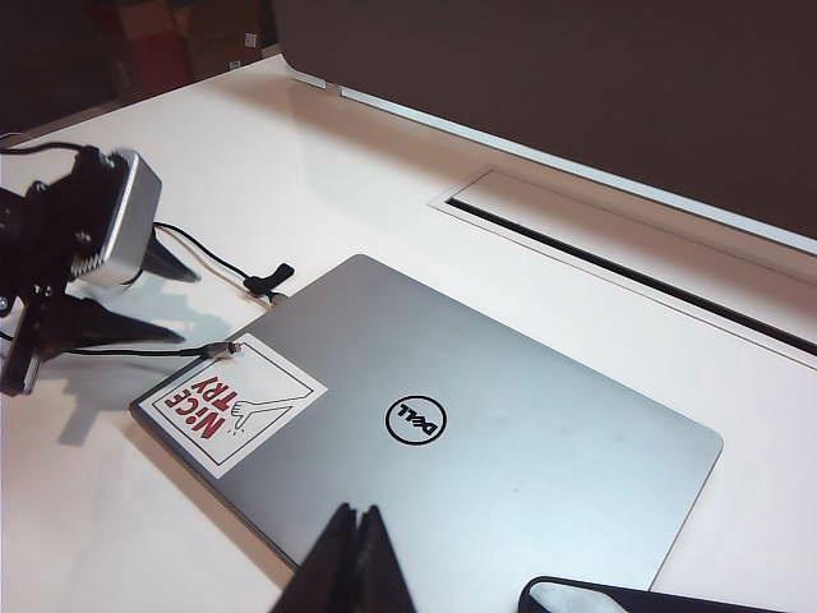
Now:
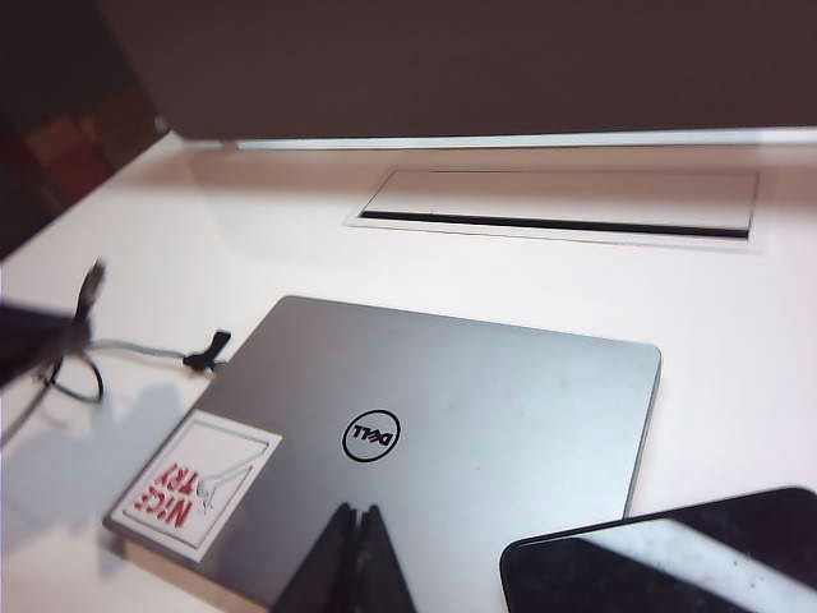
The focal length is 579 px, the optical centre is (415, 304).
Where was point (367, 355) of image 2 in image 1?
[428, 340]
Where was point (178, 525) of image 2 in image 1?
[204, 436]
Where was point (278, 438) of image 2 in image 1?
[324, 389]
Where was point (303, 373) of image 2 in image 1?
[361, 335]
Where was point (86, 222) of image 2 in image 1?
[174, 112]
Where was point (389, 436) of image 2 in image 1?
[434, 427]
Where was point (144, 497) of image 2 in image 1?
[177, 397]
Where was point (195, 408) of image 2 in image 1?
[247, 330]
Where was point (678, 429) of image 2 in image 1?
[718, 522]
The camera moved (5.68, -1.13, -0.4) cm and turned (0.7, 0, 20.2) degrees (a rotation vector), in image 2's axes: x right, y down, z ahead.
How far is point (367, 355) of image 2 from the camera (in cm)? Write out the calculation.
Same point in image 1: (428, 340)
Lens distortion: small
Without the rotation = (428, 340) rotated by (-0.7, 0, -20.2) degrees = (441, 340)
Shift in x = 441 − 367 = 74 px
Pixels from centre = 441 − 415 = 26 px
Depth = (focal length × move right − pixels from centre × move ahead) / shift = (579 × 5.68 − 26 × (-0.4)) / 74 = (3288.72 − (-10.4)) / 74 = 3299.12 / 74 = 44.6 cm
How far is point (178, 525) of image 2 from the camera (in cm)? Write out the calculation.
Same point in image 1: (204, 436)
Lens distortion: small
Without the rotation = (204, 436) rotated by (-0.7, 0, -20.2) degrees = (263, 508)
Shift in x = 263 − 178 = 85 px
Pixels from centre = 263 − 415 = -152 px
Depth = (focal length × move right − pixels from centre × move ahead) / shift = (579 × 5.68 − (-152) × (-0.4)) / 85 = (3288.72 − 60.8) / 85 = 3227.92 / 85 = 38.0 cm
